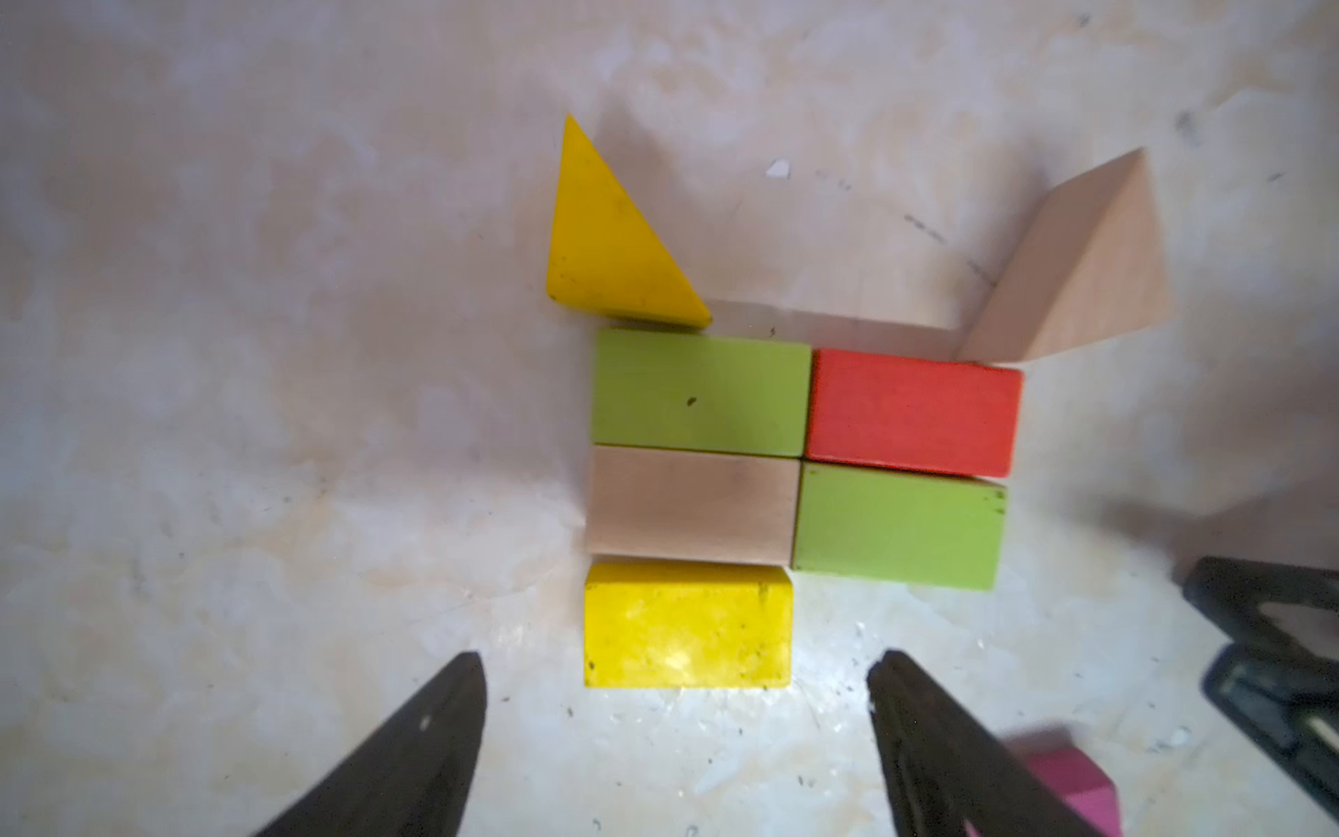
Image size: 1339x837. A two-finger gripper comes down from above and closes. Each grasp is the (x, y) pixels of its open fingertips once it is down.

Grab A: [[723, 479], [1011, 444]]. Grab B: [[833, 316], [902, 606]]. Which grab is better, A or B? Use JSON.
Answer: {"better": "B", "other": "finger_hits_object"}

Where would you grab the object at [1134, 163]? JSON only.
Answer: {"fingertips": [[787, 304], [863, 602]]}

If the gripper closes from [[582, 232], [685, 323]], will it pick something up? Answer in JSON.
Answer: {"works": false, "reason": "too_narrow"}

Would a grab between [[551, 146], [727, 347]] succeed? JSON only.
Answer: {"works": true}

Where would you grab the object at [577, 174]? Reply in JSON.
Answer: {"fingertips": [[535, 333], [679, 217]]}

